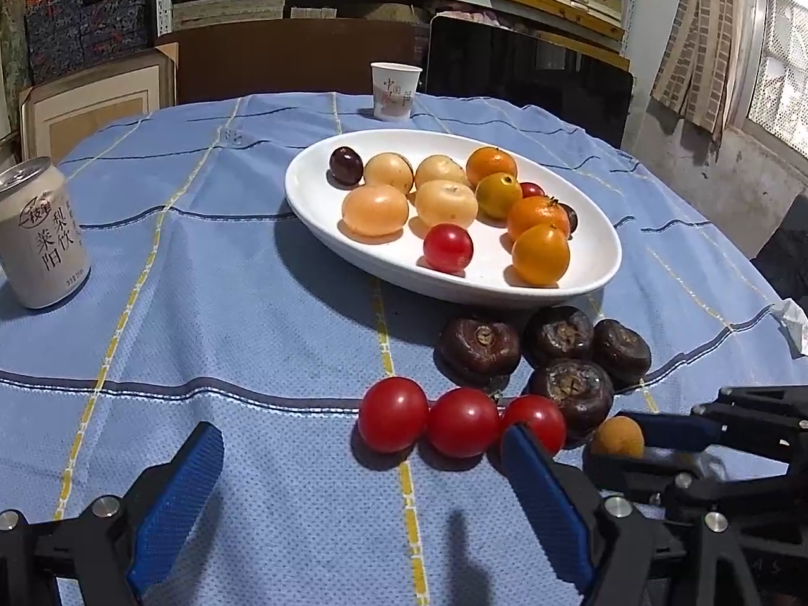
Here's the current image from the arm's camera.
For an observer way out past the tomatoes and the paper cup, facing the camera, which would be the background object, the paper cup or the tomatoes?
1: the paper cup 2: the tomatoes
2
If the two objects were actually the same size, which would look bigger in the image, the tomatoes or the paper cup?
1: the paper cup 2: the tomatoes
2
